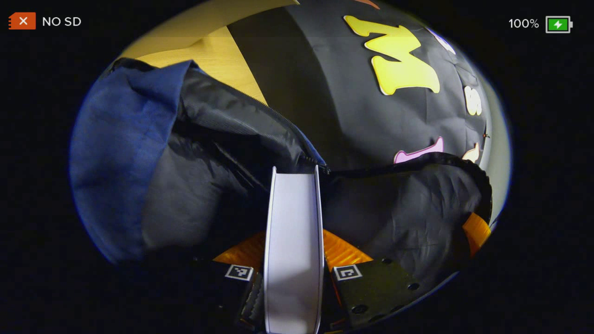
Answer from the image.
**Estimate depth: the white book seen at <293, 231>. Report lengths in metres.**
0.096

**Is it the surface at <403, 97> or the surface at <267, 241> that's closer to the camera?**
surface at <267, 241>

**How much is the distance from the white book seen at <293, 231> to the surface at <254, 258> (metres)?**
0.037

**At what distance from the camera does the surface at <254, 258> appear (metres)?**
0.082

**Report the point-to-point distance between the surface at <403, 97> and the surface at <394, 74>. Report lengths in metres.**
0.088

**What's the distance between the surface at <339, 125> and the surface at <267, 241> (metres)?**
0.403

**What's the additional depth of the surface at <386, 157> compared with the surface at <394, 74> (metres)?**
0.173

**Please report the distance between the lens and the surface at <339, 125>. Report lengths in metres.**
0.404

